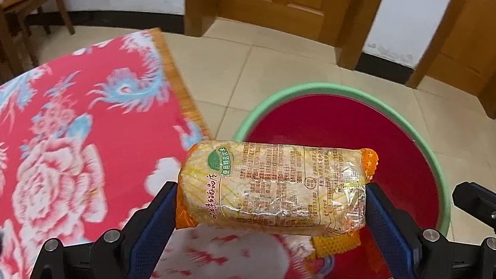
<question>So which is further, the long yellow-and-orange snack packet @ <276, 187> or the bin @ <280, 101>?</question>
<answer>The bin</answer>
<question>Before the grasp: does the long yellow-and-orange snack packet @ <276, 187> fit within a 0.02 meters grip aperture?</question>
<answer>Nope</answer>
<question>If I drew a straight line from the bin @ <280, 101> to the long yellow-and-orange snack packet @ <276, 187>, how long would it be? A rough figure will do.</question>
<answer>About 0.18 meters</answer>
